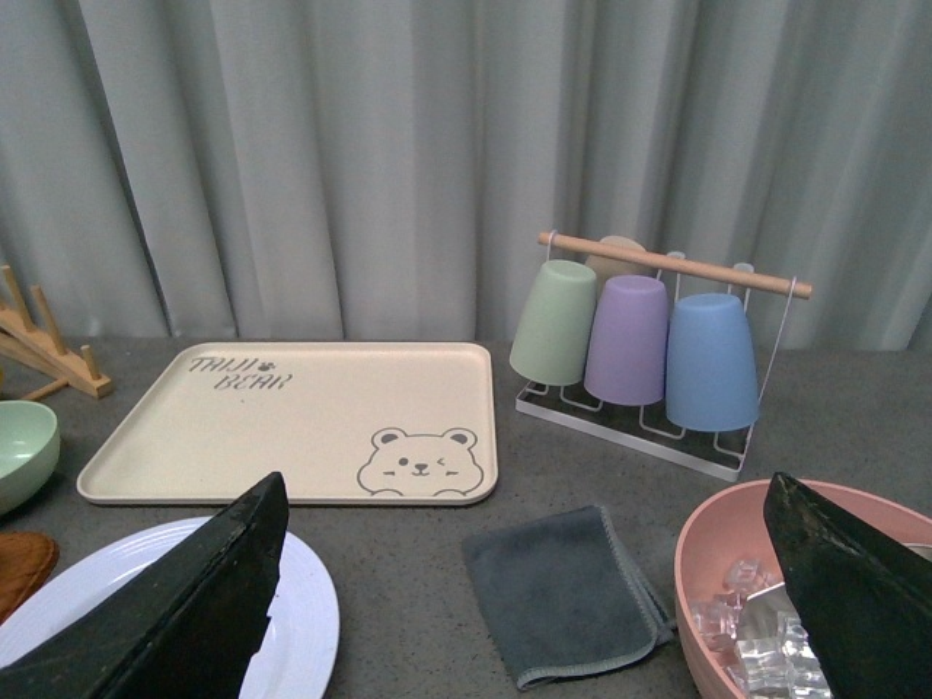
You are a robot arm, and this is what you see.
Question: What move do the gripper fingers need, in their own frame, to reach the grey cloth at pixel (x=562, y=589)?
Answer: Right 6.2 cm, down 29.0 cm and forward 20.6 cm.

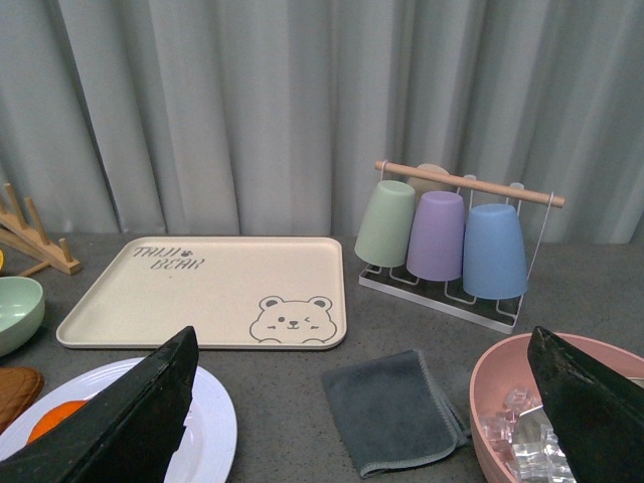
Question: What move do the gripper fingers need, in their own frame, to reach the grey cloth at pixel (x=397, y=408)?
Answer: Right 7.1 cm, down 29.1 cm and forward 20.6 cm.

